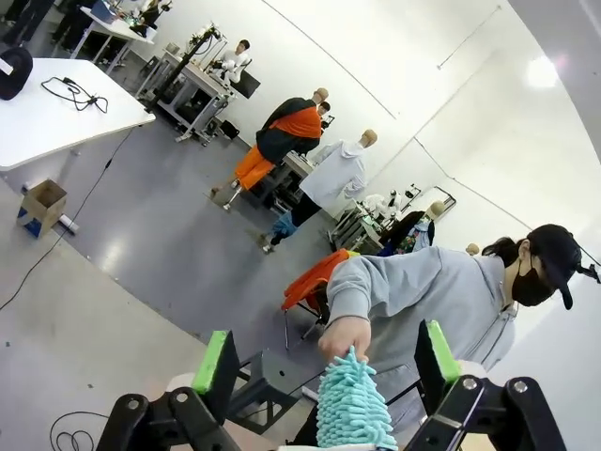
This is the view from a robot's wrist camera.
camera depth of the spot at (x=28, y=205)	1.414 m.
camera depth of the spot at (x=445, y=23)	4.868 m.
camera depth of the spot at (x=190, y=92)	4.816 m.
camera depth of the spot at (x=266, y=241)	3.772 m.
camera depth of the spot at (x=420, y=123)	5.914 m.
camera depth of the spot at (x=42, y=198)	1.609 m.
